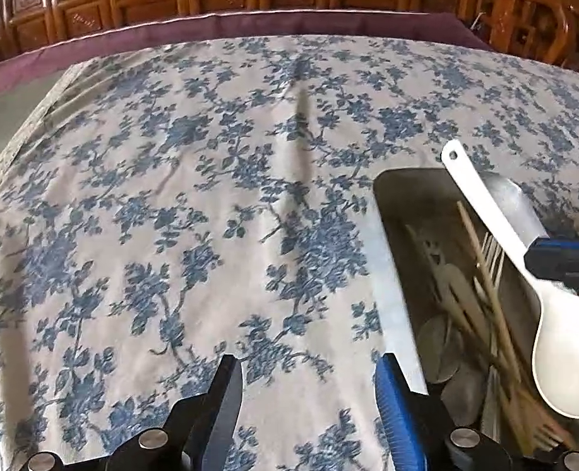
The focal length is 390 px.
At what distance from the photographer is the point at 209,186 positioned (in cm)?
33.4

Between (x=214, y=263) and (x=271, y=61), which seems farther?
(x=271, y=61)

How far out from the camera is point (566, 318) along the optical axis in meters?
0.153

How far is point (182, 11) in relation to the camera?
1075mm

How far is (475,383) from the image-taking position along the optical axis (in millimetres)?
198

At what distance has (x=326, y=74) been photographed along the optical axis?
484 millimetres

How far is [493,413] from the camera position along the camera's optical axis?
18.7 cm

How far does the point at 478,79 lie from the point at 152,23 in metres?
0.977

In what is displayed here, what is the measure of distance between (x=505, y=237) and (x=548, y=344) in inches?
2.41

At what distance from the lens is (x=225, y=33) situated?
91.0 cm

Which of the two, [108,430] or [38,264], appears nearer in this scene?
[108,430]

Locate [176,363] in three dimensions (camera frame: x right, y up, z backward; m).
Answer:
(-0.072, -0.079, -0.227)

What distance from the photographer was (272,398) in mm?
213

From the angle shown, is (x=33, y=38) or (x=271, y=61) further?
(x=33, y=38)

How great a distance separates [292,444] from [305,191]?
20.4cm

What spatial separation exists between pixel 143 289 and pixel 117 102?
0.309 m

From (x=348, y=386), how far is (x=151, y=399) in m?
0.120

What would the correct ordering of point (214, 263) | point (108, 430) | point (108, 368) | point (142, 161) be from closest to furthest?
point (108, 430) < point (108, 368) < point (214, 263) < point (142, 161)

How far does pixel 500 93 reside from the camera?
48.5cm

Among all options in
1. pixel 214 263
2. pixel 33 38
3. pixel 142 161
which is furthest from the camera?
pixel 33 38

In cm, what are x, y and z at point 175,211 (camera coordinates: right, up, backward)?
(-9.6, 2.1, -31.5)

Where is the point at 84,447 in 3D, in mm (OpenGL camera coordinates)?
(-127, -125, -187)

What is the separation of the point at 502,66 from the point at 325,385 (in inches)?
24.81
